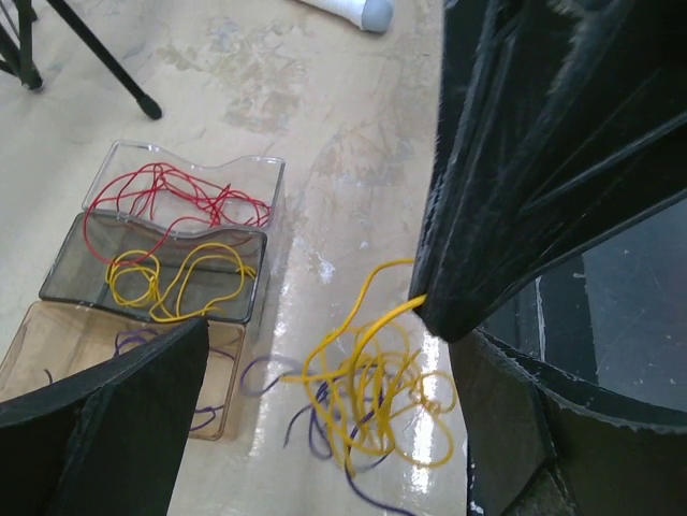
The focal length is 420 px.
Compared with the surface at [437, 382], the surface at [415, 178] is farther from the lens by 10.4 centimeters.
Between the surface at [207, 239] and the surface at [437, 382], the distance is 23.5 centimeters.
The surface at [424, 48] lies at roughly 57.5 centimeters from the camera.
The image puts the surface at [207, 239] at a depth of 36.3 centimeters.
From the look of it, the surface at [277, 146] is 47.7 centimeters from the camera.
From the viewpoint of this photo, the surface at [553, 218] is 9.8 centimeters away.
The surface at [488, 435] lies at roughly 10.8 centimeters from the camera.
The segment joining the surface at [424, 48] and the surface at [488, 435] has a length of 58.0 centimeters.
